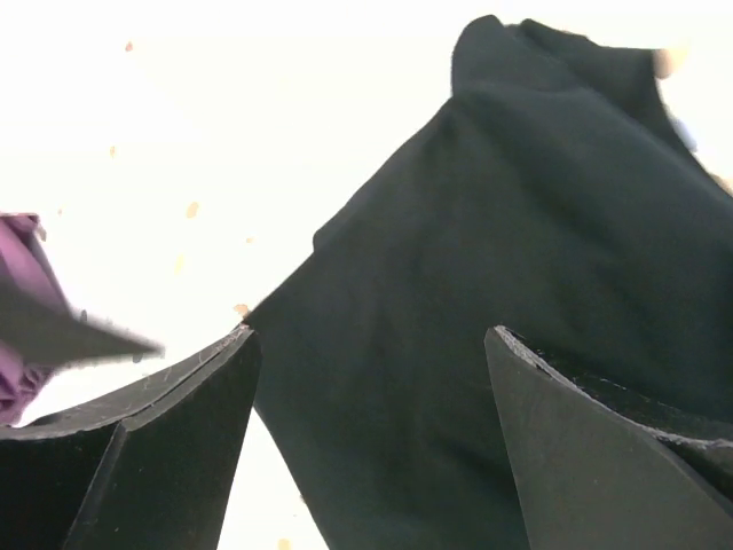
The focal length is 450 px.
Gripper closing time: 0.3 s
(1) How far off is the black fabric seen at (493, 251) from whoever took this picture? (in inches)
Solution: 7.4
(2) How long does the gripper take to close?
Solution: The gripper takes 0.3 s to close.
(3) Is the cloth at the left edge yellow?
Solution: No, it's purple.
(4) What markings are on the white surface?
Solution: It has small, scattered tan or orange-brown specks.
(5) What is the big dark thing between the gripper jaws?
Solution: A piece of black fabric.
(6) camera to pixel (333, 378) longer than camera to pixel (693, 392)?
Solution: Yes.
